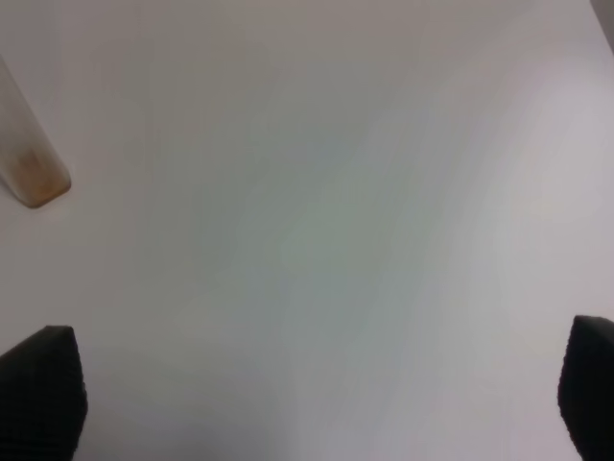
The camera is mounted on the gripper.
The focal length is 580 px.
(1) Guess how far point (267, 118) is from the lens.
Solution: 50.9 centimetres or so.
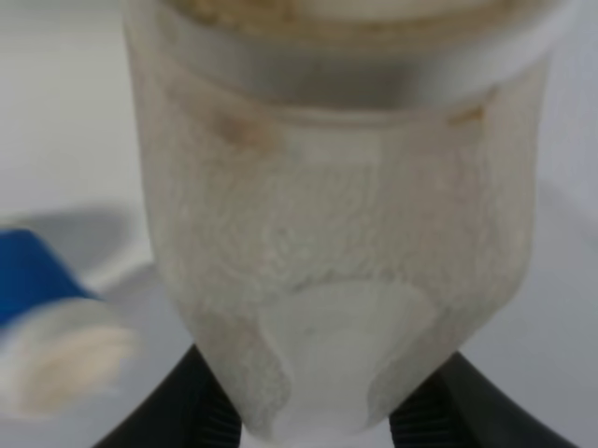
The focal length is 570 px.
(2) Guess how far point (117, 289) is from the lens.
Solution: 47.3 centimetres or so.
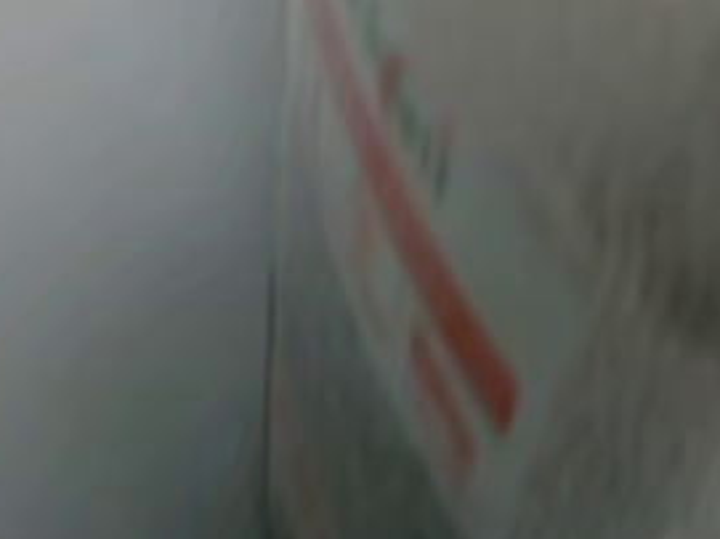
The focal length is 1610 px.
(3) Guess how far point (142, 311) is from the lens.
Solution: 19.6 centimetres or so.
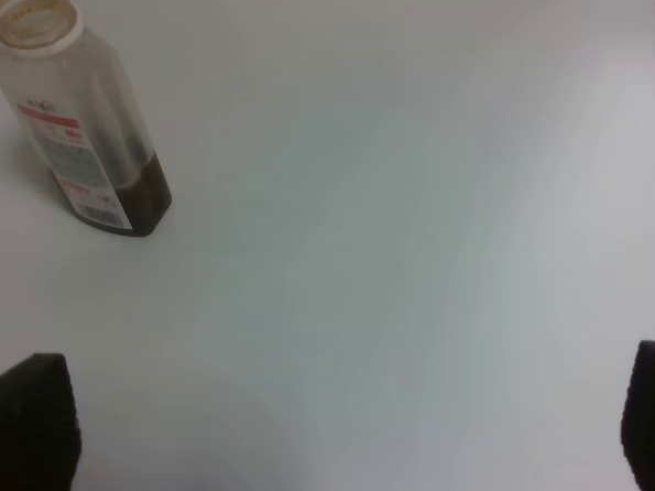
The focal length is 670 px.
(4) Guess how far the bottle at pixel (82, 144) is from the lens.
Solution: 35.9 centimetres or so.
